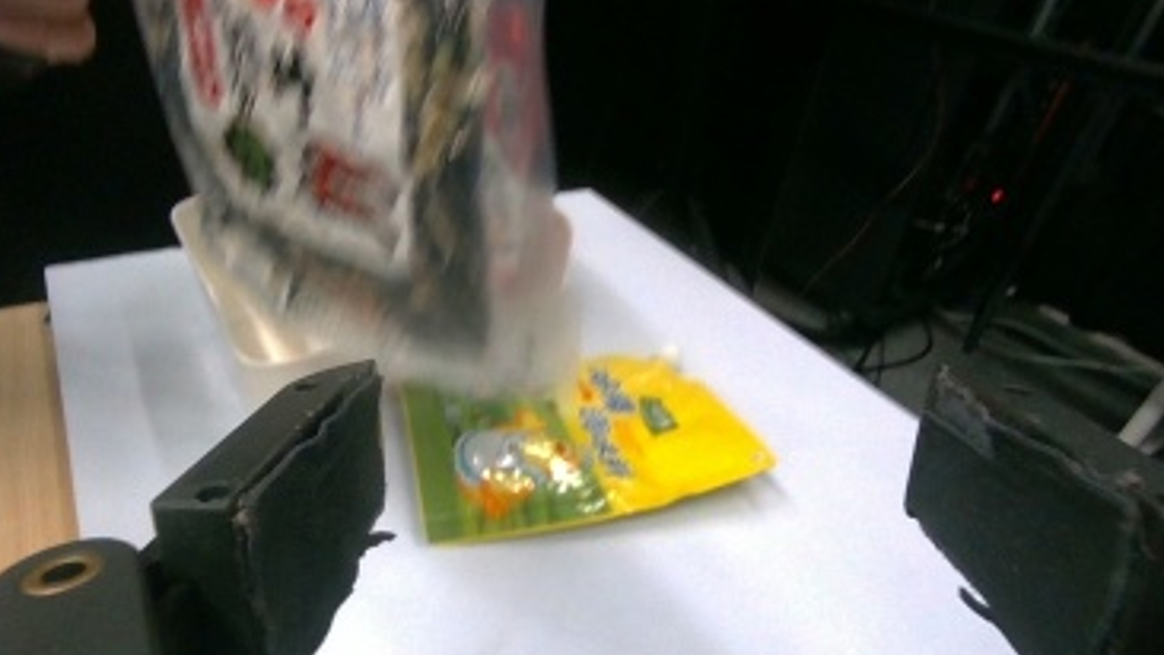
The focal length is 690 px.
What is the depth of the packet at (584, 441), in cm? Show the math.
Physical size ~ 19.8 cm
Edges: (414, 470), (734, 417)
Size in the image = sqrt((734 - 414)**2 + (470 - 417)**2) = 324 px
Distance from the camera = focal length * physical size / size in the image = 690 * 19.8 / 324 = 42.2 cm
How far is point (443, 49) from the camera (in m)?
0.171
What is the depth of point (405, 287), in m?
0.221
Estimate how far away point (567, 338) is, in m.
0.518
